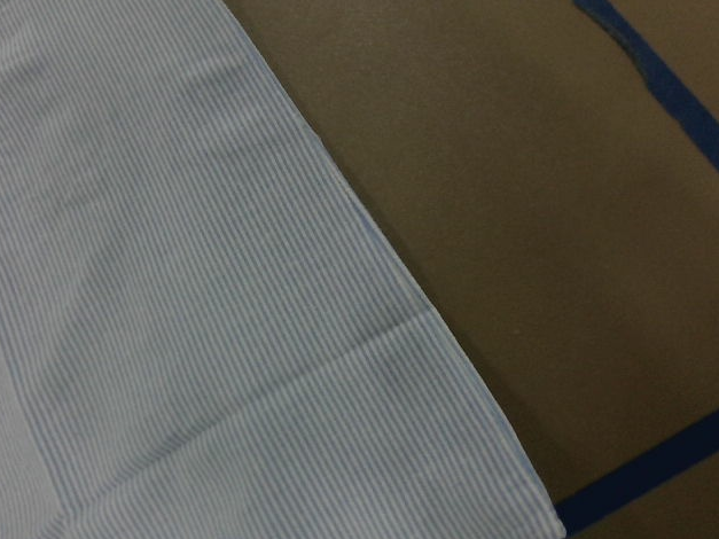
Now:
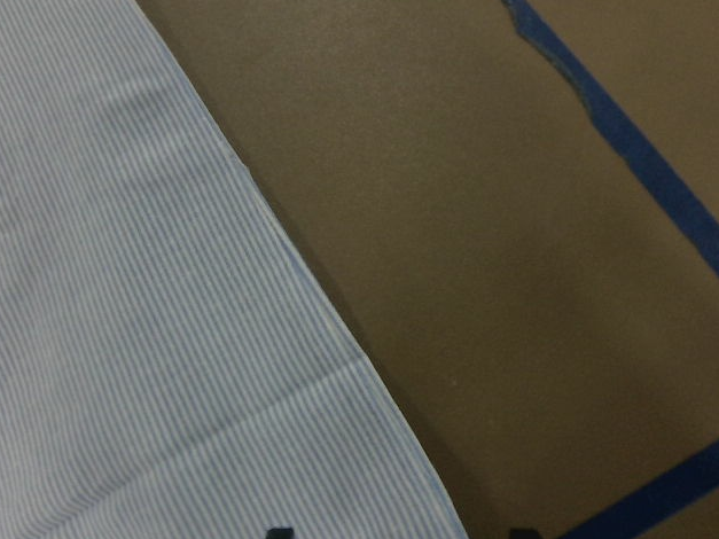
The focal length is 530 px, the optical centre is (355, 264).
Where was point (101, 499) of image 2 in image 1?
[193, 437]
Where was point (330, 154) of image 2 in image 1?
[397, 122]
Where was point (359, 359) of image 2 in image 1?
[427, 310]
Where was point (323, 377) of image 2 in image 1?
[395, 327]
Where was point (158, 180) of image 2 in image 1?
[236, 150]
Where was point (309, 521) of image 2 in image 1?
[383, 455]
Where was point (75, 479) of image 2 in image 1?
[169, 419]
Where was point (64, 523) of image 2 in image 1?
[160, 459]
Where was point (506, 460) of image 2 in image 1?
[566, 400]
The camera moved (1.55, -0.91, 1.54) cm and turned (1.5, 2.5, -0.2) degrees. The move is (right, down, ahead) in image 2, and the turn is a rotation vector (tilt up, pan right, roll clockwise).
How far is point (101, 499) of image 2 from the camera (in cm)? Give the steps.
Same point in image 1: (193, 437)
Lens distortion: small
Corrected for the turn = (193, 437) rotated by (-1.5, -2.5, 0.2) degrees = (165, 455)
Shift in x = 165 − 101 = 64 px
Pixels from centre = 165 − 355 = -190 px
Depth = (focal length × move right − pixels from centre × move ahead) ÷ shift = (530 × 1.55 − (-190) × 1.54) ÷ 64 = (821.5 − (-292.6)) ÷ 64 = 1114.1 ÷ 64 = 17.4 cm
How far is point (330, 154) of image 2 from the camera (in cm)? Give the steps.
Same point in image 1: (397, 122)
Lens distortion: small
Corrected for the turn = (397, 122) rotated by (-1.5, -2.5, 0.2) degrees = (374, 137)
Shift in x = 374 − 330 = 44 px
Pixels from centre = 374 − 355 = 19 px
Depth = (focal length × move right − pixels from centre × move ahead) ÷ shift = (530 × 1.55 − 19 × 1.54) ÷ 44 = (821.5 − 29.26) ÷ 44 = 792.24 ÷ 44 = 18.0 cm
